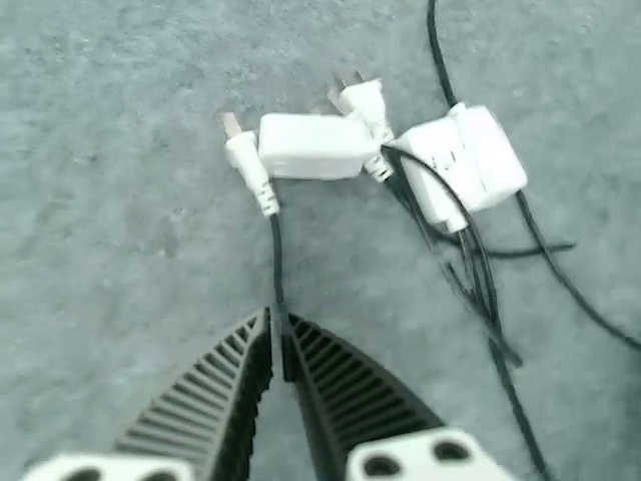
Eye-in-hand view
How far do you reckon the white outlet block at (305, 149) is from point (601, 226) (cm)? No need to be exact.
=> 15
How far do you reckon point (394, 295) is from point (624, 94) (cm)? No need to be exact.
=> 15
How far do you reckon point (158, 299) is from point (451, 408) (cm)? No need to be exact.
=> 13
How far do you reckon point (436, 160) is from point (87, 58) (cm)? No need to be exact.
=> 14
Give me the depth of the white outlet block at (305, 149). Use cm. No need to be exact.
=> 17
From where the camera stands, is point (158, 299) or point (601, 226) closer?
=> point (158, 299)
Work out how far point (394, 295) is from the camera's viewpoint. Use cm. No need to be exact.
=> 19
